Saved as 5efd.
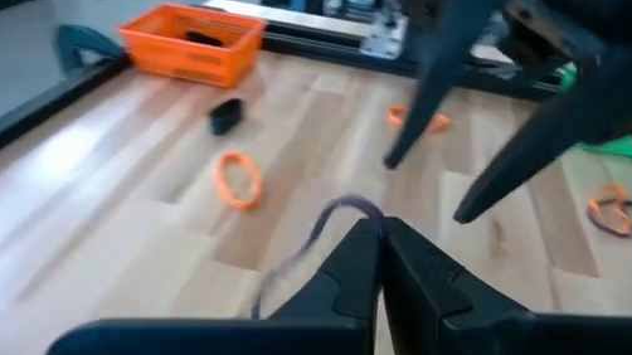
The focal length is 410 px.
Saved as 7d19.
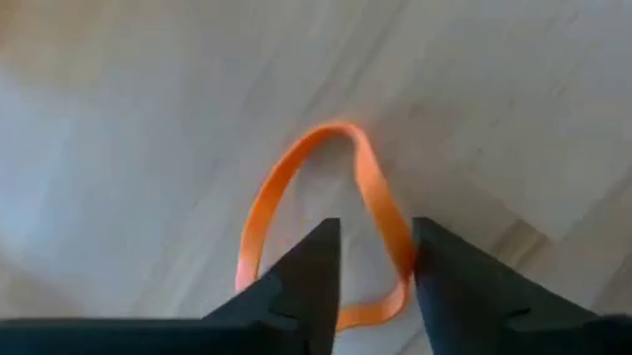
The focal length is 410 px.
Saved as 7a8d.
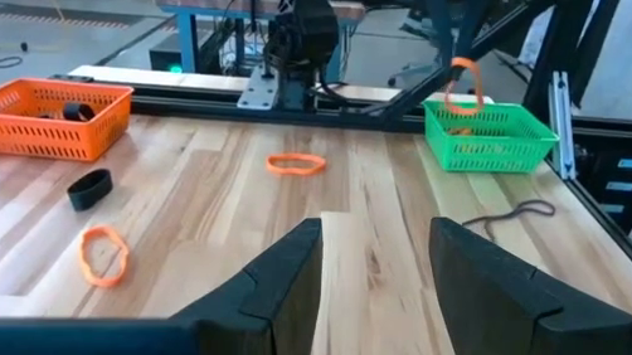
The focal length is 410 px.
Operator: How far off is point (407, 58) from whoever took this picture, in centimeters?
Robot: Roughly 349.3 cm from the viewpoint.
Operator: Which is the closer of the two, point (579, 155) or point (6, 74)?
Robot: The closer one is point (579, 155).
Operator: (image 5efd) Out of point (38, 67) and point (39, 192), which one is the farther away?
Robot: I'd go with point (38, 67).
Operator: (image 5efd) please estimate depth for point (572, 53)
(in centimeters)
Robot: About 14.3 cm from the camera.
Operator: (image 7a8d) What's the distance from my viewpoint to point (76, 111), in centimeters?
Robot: It's roughly 51.4 cm from the lens.
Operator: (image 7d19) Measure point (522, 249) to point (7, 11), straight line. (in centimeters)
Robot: Straight line: 16.5 cm.
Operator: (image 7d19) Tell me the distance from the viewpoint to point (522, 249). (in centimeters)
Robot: Close to 10.0 cm.
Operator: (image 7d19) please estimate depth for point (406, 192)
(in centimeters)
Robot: I'd say 10.6 cm.
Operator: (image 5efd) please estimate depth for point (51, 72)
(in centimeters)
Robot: Roughly 231.3 cm from the viewpoint.
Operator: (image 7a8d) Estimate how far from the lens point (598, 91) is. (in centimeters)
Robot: 260.4 cm, roughly.
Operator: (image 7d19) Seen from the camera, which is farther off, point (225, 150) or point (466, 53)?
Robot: Point (225, 150).
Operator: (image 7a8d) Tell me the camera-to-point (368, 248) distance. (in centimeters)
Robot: Somewhere near 39.1 cm.
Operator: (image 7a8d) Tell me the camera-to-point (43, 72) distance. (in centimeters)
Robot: Estimated at 303.8 cm.
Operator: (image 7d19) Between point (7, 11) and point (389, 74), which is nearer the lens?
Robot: I'd say point (389, 74).
